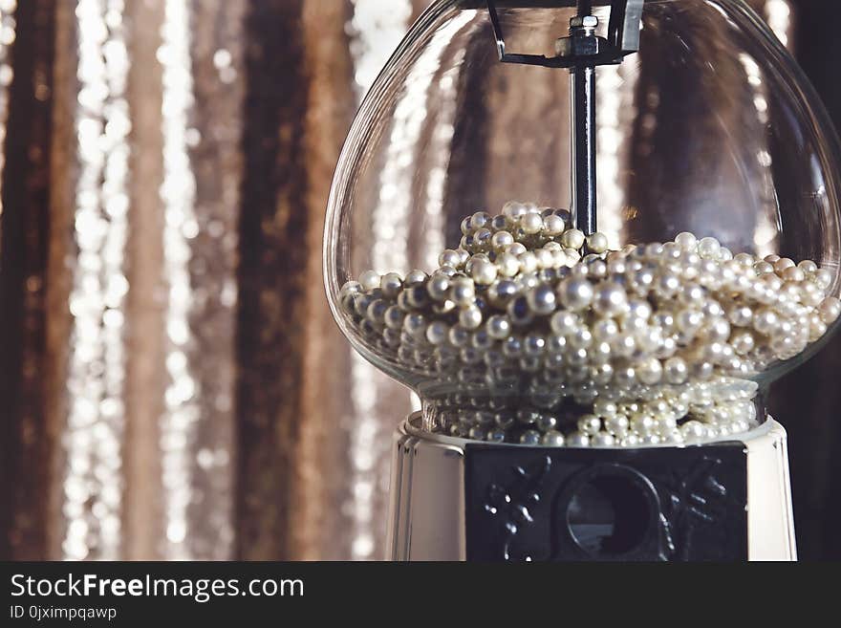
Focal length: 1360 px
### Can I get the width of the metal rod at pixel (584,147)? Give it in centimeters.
about 0.8 cm

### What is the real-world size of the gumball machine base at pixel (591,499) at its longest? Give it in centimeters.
about 12.8 cm

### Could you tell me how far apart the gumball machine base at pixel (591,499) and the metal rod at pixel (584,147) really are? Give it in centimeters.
about 13.3 cm

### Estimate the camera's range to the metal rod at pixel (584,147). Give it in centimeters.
about 49.3 cm

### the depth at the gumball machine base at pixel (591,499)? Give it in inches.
about 17.1 in

